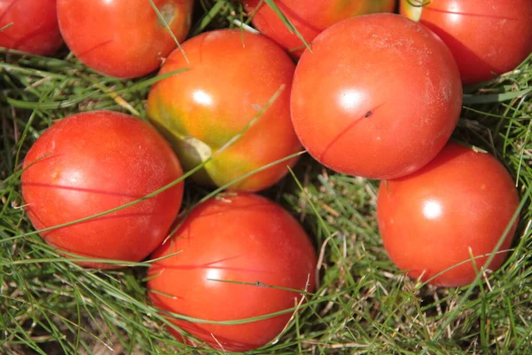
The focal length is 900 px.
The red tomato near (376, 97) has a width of 6.2 centimetres.
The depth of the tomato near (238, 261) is 35.0 centimetres.
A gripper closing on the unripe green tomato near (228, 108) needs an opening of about 6.5 centimetres.
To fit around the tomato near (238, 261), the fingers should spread 6.4 centimetres.
